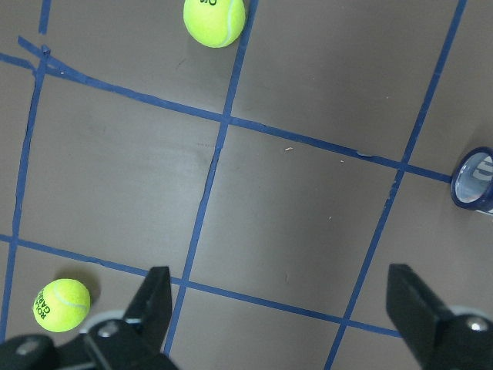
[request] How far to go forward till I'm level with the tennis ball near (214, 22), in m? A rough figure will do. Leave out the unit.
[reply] 0.25
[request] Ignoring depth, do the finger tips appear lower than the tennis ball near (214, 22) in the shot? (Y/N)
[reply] Y
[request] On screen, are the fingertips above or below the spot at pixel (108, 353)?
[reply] above
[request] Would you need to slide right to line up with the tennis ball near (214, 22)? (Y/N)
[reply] N
